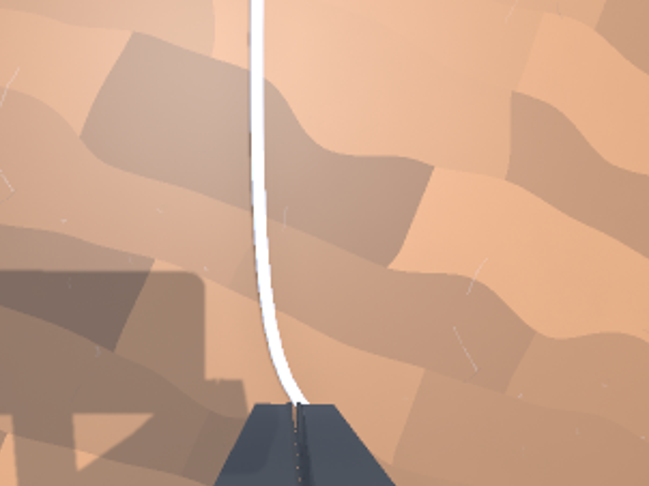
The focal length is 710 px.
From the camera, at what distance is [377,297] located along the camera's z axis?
0.744ft

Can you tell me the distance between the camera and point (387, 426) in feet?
0.76

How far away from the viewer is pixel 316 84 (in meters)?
0.22

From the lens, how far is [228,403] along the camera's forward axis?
0.719 feet

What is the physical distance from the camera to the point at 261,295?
215 mm

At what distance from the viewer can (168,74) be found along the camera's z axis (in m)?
0.20
